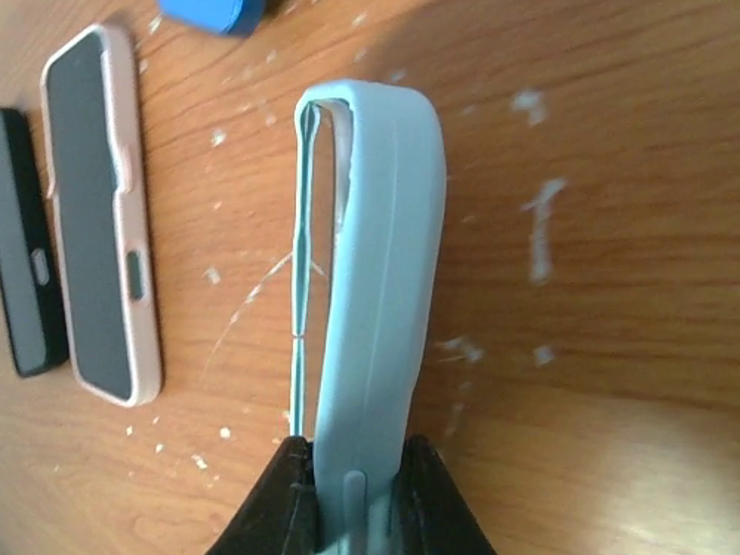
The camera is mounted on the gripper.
How far does the point at column 546, row 484 lie from the point of view of this shot? 4.7 inches from the camera.
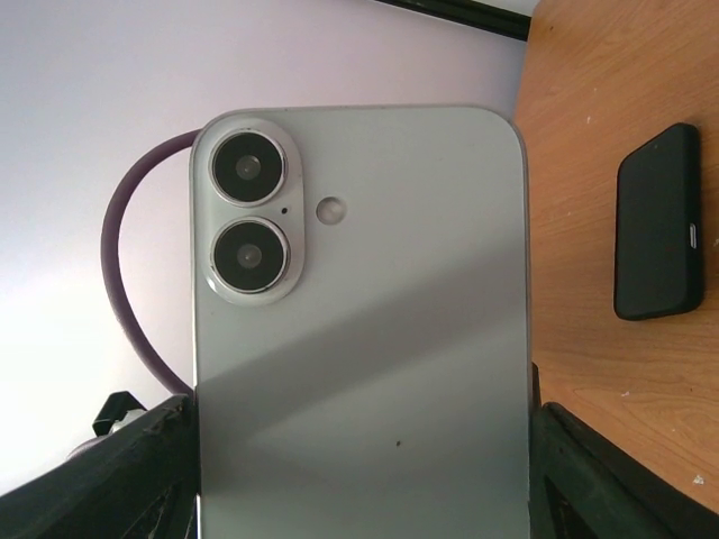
How far does the point at column 613, row 263 lie from the point of view of this shot? 15.6 inches from the camera.
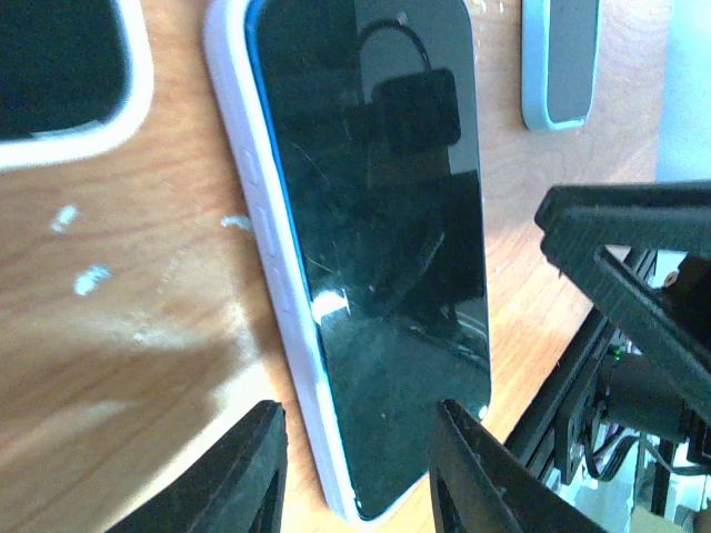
How far does the point at column 349, row 67 lie from the point of view of this shot? 4.0 inches from the camera.
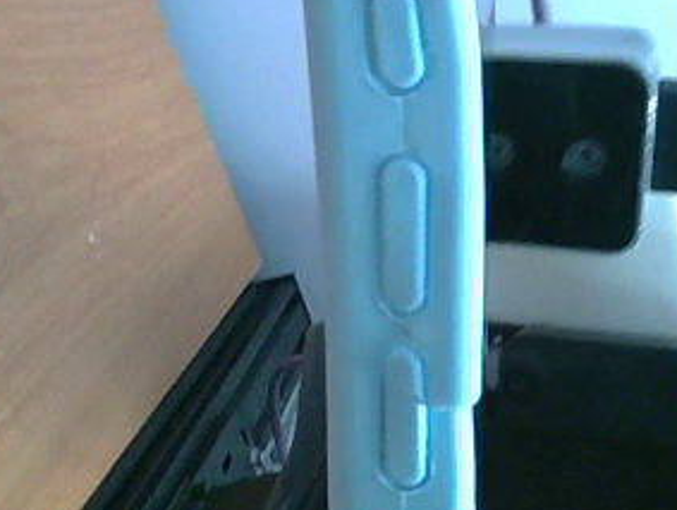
How far does the point at column 455, row 44 lie from the point of view of this shot? 2.6 inches from the camera.
